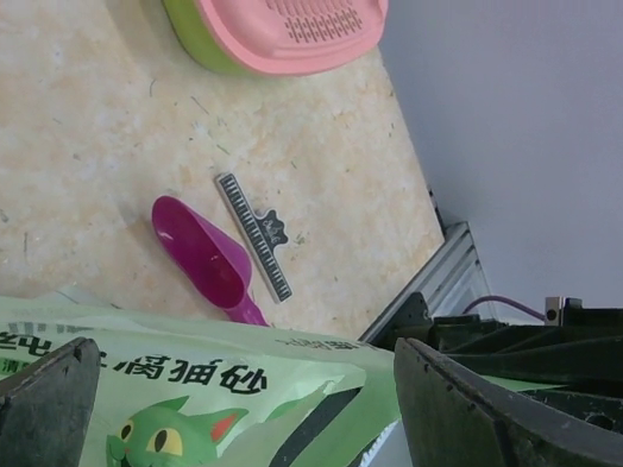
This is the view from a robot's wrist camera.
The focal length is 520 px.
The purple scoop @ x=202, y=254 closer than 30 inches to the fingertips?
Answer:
yes
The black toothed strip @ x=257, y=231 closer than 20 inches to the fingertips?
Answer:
yes
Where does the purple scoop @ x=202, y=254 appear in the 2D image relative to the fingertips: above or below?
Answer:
above
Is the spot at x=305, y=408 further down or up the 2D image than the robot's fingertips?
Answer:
down
